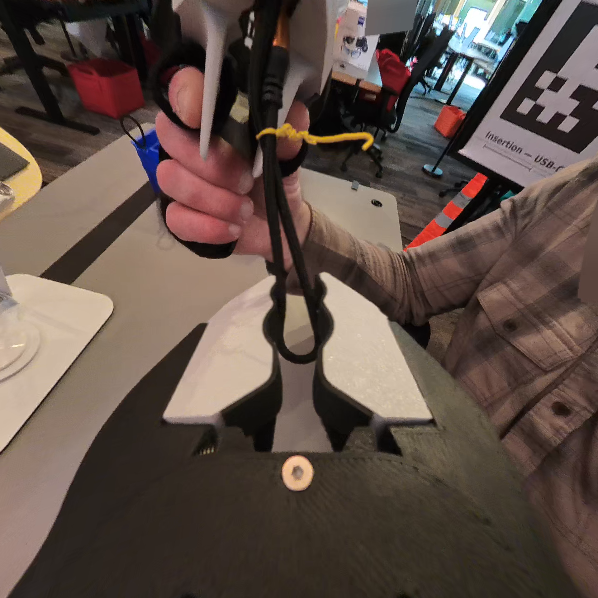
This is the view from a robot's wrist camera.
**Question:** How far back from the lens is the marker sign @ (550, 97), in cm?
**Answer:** 43.2 centimeters.

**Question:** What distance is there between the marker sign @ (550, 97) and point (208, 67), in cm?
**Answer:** 63.5 centimeters.

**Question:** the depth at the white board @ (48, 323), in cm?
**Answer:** 33.9 centimeters.

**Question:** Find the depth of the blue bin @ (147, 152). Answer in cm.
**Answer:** 46.5 centimeters.

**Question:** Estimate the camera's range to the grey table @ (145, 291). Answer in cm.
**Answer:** 40.4 centimeters.

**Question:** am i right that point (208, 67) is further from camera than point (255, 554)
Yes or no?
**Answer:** Yes.

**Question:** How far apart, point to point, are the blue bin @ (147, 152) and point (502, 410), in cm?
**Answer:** 66.3 centimeters.

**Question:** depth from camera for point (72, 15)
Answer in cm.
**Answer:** 151.3 centimeters.

